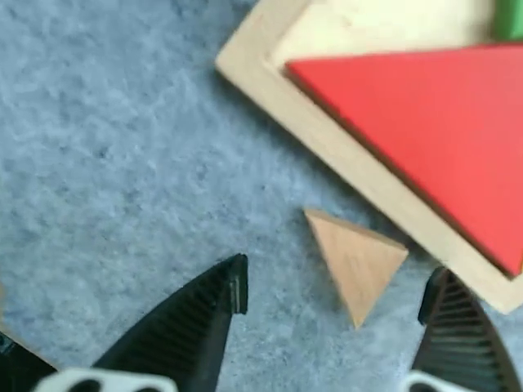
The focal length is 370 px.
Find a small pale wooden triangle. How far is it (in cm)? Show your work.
Pixel: (355, 258)
Edge pixels: (327, 269), (394, 241)
Apparent size = √((394 − 327)² + (269 − 241)²) = 73 px
Real size ≈ 2.2 cm
Depth = focal length × real size ÷ apparent size = 370 × 2.2 ÷ 73 = 11.2 cm
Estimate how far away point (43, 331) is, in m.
0.137
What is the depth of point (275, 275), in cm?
12.6
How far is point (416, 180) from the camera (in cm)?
10.3
